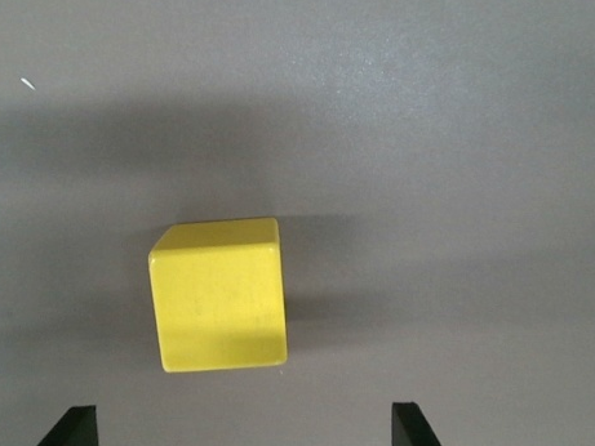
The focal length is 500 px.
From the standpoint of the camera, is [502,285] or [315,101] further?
[502,285]

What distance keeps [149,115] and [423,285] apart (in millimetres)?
151

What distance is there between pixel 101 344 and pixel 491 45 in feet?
0.749

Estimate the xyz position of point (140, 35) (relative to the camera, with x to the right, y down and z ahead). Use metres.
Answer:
(-0.068, -0.081, 0.212)

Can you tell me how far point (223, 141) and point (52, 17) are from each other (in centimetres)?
8.9

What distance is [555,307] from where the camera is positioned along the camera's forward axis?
0.820 feet

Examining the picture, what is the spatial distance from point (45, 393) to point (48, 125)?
133 millimetres

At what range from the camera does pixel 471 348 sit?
0.252 metres

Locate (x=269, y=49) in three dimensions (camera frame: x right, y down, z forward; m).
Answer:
(-0.012, -0.075, 0.217)

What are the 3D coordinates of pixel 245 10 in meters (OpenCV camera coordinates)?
(-0.022, -0.090, 0.213)

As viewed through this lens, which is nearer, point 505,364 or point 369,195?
point 369,195

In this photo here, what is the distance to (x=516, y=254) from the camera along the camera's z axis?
24.3 centimetres

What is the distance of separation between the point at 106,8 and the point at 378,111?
0.411ft

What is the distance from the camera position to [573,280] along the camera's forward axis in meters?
0.247

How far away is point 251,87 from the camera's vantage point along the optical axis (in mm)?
220

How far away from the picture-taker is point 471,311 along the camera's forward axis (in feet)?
0.813

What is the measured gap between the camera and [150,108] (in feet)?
0.718

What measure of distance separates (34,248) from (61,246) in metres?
0.013

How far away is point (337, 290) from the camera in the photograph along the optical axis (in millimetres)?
242

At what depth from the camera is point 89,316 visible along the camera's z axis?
23.7cm

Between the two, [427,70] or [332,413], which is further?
[332,413]
